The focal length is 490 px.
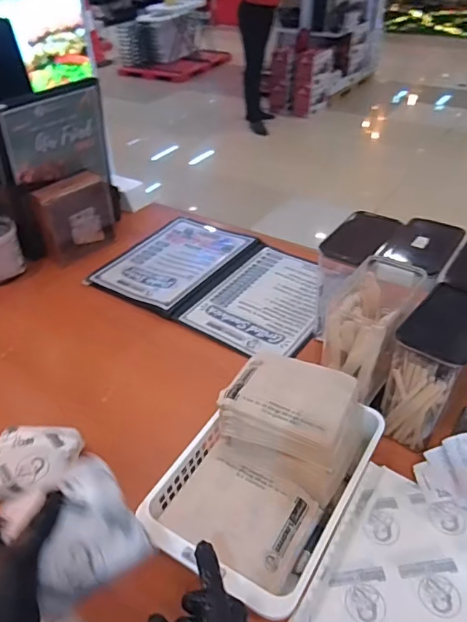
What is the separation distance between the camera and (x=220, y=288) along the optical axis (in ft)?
3.137

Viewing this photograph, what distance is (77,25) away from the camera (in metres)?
1.867

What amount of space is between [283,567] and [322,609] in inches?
2.23

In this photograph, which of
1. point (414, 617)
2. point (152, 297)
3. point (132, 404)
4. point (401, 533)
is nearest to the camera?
point (414, 617)

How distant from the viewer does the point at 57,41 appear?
1.822 m

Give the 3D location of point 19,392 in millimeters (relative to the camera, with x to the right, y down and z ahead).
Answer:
(-354, 134, 778)

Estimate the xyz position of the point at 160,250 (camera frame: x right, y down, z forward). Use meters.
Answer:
(-0.161, -0.131, 1.071)

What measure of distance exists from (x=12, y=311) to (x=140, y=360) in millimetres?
312

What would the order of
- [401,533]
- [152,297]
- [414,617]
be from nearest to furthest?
[414,617] < [401,533] < [152,297]

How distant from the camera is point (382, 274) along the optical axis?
0.710 m

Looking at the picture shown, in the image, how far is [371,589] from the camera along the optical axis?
1.709ft

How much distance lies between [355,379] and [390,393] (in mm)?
63

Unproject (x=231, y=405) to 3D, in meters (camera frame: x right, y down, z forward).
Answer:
(-0.003, 0.115, 0.583)

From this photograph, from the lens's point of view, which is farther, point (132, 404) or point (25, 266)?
point (25, 266)

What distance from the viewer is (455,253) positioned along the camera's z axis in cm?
72.6

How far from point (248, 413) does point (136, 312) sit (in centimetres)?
40.1

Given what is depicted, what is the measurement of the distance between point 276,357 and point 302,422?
0.120 m

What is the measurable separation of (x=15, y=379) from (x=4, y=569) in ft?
1.526

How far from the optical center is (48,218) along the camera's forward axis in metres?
0.972

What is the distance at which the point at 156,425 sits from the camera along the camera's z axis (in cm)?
71.3

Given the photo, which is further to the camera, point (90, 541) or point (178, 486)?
point (178, 486)

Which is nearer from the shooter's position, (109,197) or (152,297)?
(152,297)

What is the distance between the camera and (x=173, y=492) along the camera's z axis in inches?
22.94
